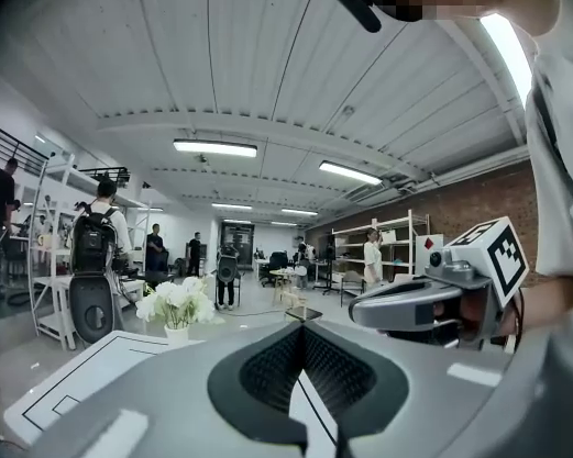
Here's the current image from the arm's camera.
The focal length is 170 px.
[request] Seen from the camera, which is farther off, pixel [267, 244] or pixel [299, 315]?
[reply] pixel [267, 244]
[request] Depth reading at pixel [350, 226]?
[reply] 16.6 ft
[request] Which has more distance from the camera: pixel [385, 369] or pixel [443, 187]?
[reply] pixel [443, 187]
[request] Give the depth of pixel [410, 283] relative to the camera.
[reply] 0.5 ft
